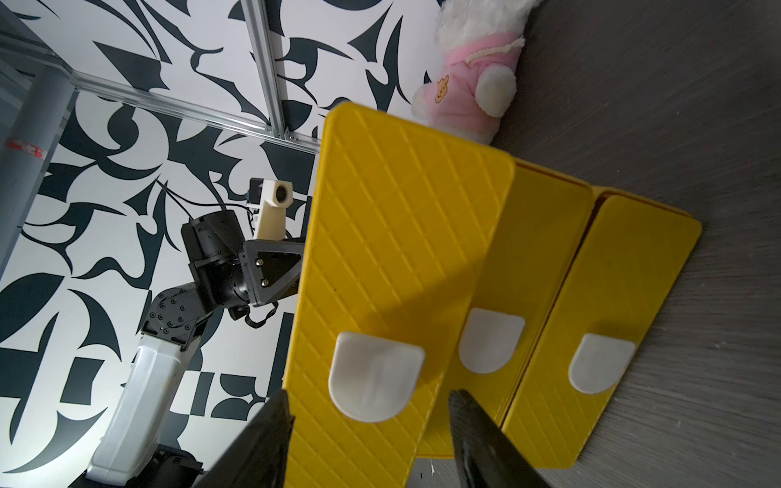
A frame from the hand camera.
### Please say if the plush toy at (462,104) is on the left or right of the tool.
Hmm, right.

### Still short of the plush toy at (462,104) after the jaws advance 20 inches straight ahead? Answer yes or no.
no

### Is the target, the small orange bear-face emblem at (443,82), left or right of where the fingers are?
I'd say right.

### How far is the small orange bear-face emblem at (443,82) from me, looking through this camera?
That's 15.2 inches.

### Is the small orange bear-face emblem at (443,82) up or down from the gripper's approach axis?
Move the gripper up.

